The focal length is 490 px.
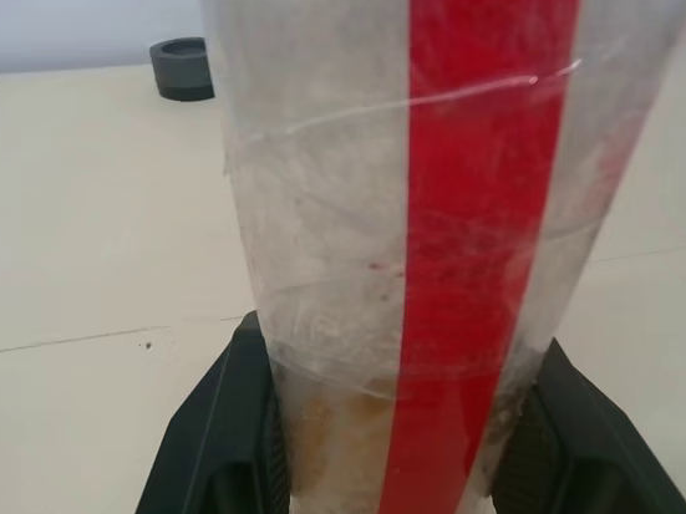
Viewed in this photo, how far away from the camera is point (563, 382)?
6.4 centimetres

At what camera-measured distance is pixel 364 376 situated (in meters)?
0.060

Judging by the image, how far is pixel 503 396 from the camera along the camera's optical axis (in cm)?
6.3

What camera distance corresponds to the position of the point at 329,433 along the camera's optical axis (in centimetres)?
6.4

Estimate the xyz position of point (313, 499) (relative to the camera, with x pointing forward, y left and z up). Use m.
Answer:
(0.070, 0.004, -0.035)

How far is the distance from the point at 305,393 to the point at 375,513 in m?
0.021

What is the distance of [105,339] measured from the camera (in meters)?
0.201

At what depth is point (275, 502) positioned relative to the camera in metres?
0.062

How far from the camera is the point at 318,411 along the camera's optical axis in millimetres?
63

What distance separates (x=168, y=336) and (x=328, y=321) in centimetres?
15.9

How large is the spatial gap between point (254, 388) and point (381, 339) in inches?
0.68

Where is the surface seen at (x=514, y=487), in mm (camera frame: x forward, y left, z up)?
(65, -23, -31)

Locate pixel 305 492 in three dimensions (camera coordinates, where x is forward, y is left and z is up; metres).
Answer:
(0.070, 0.005, -0.034)

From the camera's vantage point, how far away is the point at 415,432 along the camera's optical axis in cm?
6.1

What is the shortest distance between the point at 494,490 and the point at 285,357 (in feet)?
0.123

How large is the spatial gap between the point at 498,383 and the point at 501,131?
3.2cm

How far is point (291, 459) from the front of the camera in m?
0.069
